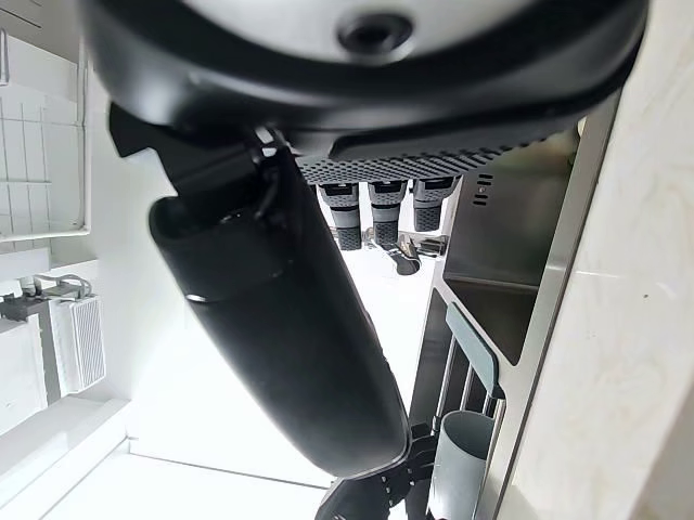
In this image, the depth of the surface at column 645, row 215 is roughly 6.4 inches.
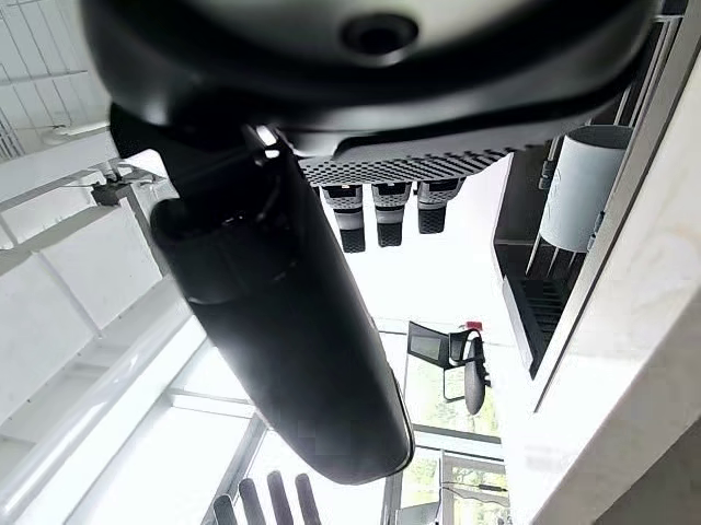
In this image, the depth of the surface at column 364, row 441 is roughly 3.2 inches.
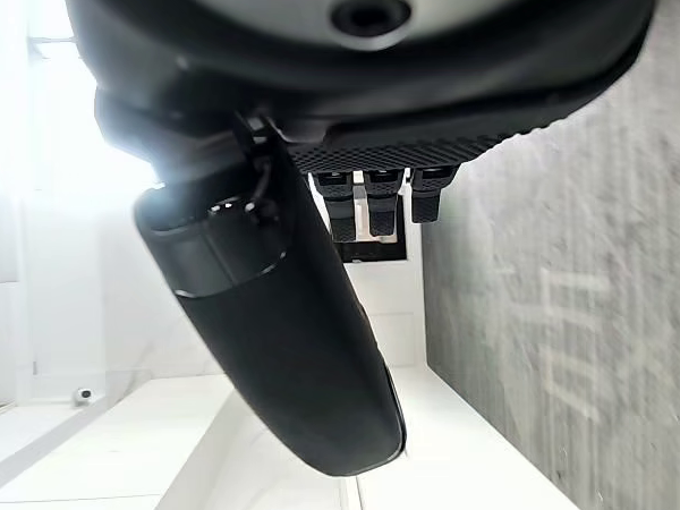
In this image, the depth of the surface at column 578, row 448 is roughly 41.3 inches.
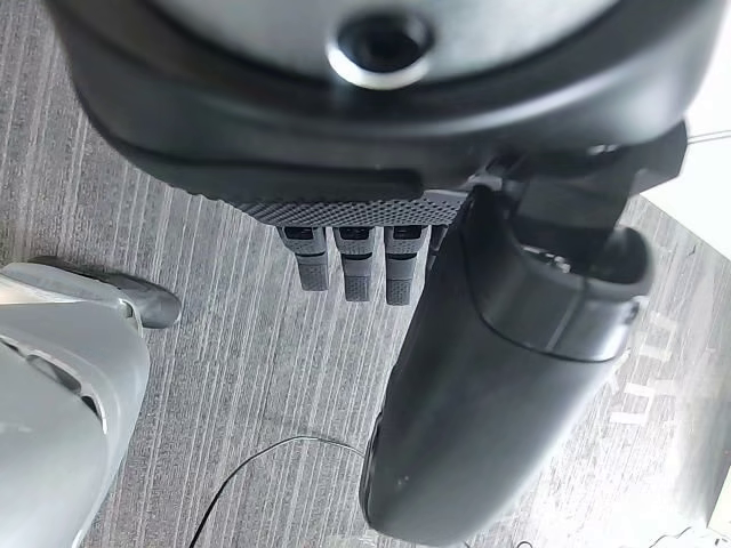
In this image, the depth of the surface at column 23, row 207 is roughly 17.9 inches.
